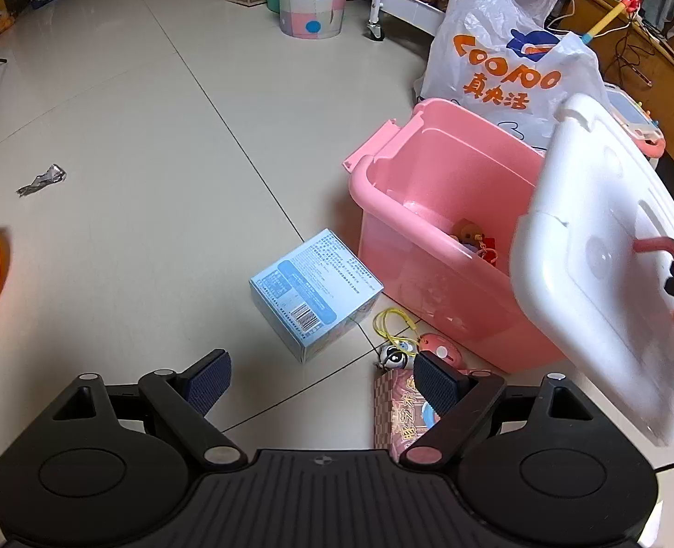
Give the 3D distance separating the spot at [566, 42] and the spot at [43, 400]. Around 831 millimetres
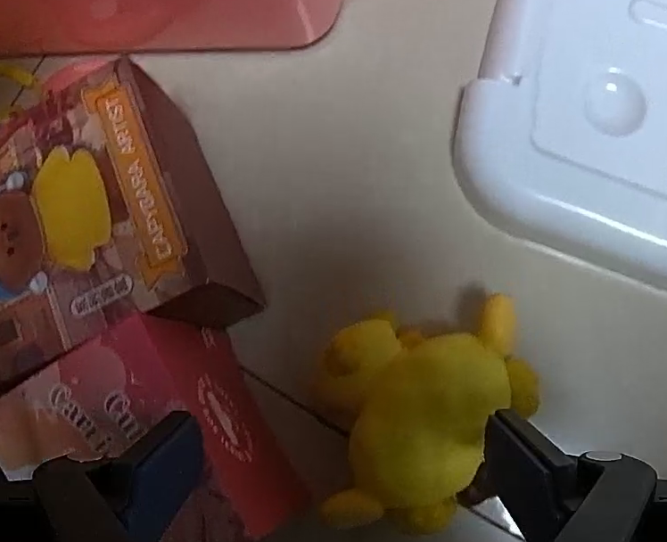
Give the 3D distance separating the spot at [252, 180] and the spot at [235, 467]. Around 115 millimetres
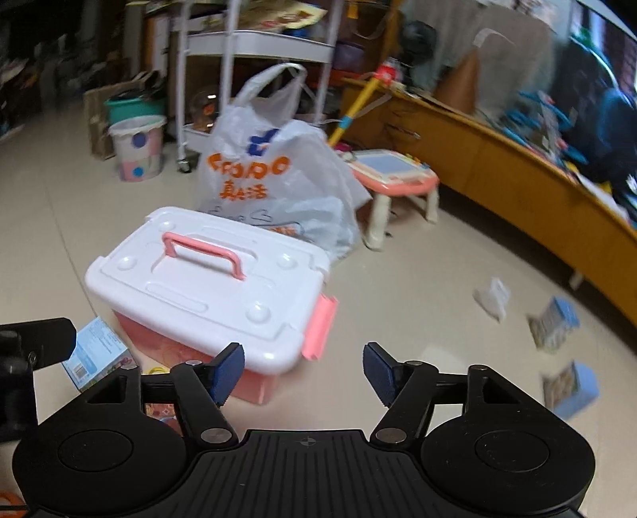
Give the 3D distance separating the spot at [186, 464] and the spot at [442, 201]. Around 1137 millimetres
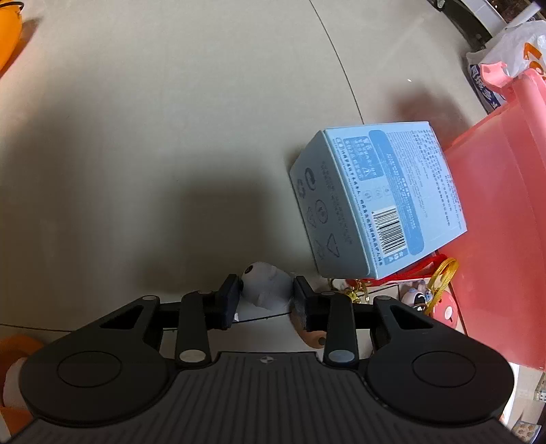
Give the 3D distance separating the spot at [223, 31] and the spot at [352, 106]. Around 155 millimetres
